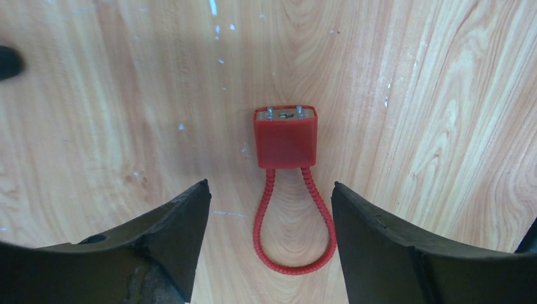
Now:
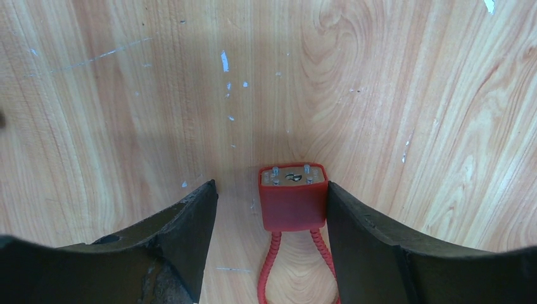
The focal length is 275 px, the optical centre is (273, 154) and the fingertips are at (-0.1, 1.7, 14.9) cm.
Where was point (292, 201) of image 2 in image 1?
[285, 136]
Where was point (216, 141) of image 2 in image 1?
[208, 84]
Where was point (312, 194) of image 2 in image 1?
[303, 130]
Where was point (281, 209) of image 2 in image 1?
[275, 145]
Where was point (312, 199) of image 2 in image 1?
[304, 135]
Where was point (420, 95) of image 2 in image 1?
[399, 36]
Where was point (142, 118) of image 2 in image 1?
[142, 61]
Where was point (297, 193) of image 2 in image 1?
[290, 129]
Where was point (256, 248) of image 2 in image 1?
[249, 193]
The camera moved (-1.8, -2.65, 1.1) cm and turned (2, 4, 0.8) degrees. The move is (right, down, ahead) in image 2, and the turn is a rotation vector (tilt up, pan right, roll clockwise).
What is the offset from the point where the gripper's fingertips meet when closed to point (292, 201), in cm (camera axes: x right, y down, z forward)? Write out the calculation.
Same point in image 1: (285, 136)
Lens distortion: small
Without the rotation = (285, 136) rotated by (-2, -4, -0.8) degrees = (266, 146)
Shift in y = 146 - 201 = -55 px
Pixels from centre = 146 - 154 = -8 px
Depth = (focal length × move down - pixels from centre × move ahead) / shift = (275 × (-2.65) - (-8) × 1.1) / (-55) = (-728.75 - (-8.8)) / (-55) = -719.95 / (-55) = 13.1 cm
Right of the camera = (x - centre x) × depth / focal length = (292 - 273) × 13.1 / 275 = 0.9 cm
Down from the camera = (y - centre y) × depth / focal length = (201 - 154) × 13.1 / 275 = 2.2 cm
Offset = (right, down, depth) - fingertips = (0.9, 2.2, 13.1) - (-0.1, 1.7, 14.9) = (1.0, 0.5, -1.8) cm
Would the fingertips close on that exact spot? maybe
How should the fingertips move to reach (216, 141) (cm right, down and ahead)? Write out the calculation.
Same point in image 1: (208, 84)
Lens distortion: small
Without the rotation = (208, 84) rotated by (-2, -4, -0.8) degrees = (187, 94)
Shift in y = 94 - 141 = -47 px
Pixels from centre = 94 - 154 = -60 px
Depth = (focal length × move down - pixels from centre × move ahead) / shift = (275 × (-2.65) - (-60) × 1.1) / (-47) = (-728.75 - (-66)) / (-47) = -662.75 / (-47) = 14.1 cm
Right of the camera = (x - centre x) × depth / focal length = (216 - 273) × 14.1 / 275 = -2.9 cm
Down from the camera = (y - centre y) × depth / focal length = (141 - 154) × 14.1 / 275 = -0.7 cm
Offset = (right, down, depth) - fingertips = (-2.9, -0.7, 14.1) - (-0.1, 1.7, 14.9) = (-2.8, -2.4, -0.8) cm
Would the fingertips close on that exact spot? no
